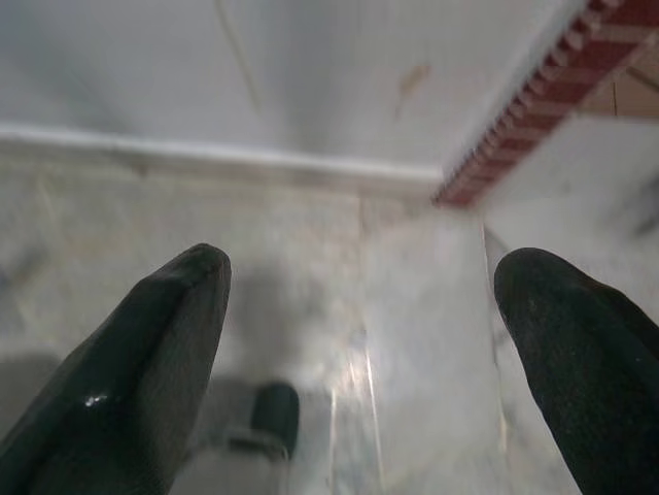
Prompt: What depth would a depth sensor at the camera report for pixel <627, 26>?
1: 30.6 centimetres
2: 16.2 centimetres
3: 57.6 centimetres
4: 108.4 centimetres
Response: 1

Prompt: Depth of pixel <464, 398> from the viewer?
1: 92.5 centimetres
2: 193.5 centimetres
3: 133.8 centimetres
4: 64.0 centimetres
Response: 4

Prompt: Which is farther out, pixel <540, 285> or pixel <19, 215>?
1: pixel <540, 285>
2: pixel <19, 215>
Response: 2

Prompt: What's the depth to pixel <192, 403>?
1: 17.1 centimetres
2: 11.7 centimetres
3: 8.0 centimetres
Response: 3

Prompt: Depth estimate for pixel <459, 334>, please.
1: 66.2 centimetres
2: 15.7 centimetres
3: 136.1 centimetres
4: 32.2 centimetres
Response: 1

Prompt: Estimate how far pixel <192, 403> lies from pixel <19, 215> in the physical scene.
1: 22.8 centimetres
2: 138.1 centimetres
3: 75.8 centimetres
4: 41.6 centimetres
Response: 3

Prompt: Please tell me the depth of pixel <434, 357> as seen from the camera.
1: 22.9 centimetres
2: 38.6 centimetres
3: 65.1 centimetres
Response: 3

